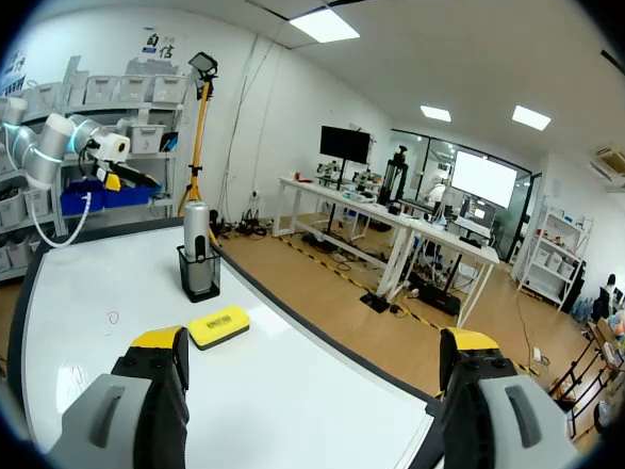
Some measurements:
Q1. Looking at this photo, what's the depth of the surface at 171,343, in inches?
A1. approximately 2.6 in

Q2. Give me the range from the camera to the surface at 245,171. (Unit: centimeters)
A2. approximately 277.2 cm

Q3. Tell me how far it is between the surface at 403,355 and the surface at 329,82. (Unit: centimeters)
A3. approximately 398.9 cm

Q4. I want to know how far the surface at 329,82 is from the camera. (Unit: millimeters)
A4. approximately 3249 mm

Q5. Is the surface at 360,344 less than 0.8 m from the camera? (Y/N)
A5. N

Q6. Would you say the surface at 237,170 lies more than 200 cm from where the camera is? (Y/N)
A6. Y

